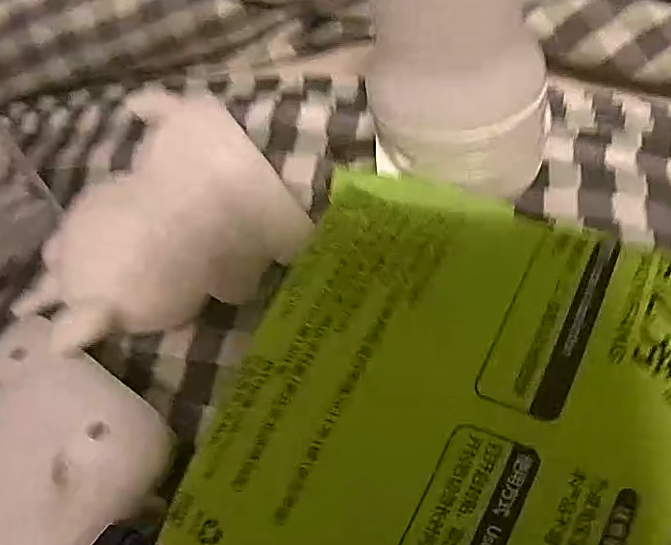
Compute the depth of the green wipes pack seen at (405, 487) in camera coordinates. ~8.2 centimeters
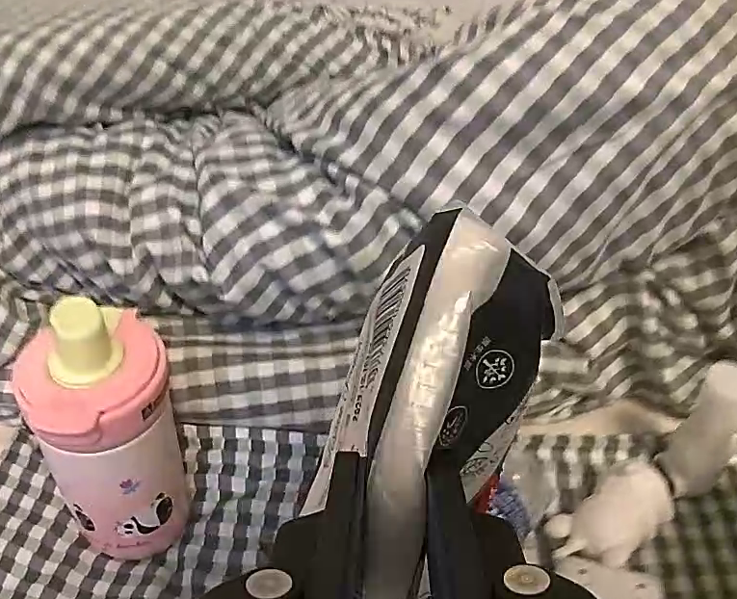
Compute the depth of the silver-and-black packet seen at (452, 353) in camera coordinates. ~11.9 centimeters
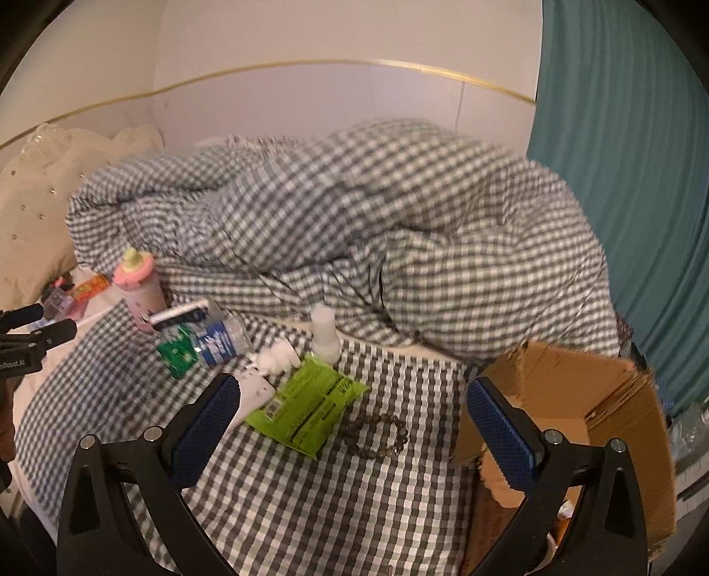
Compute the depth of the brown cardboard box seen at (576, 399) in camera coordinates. ~28.5 centimeters
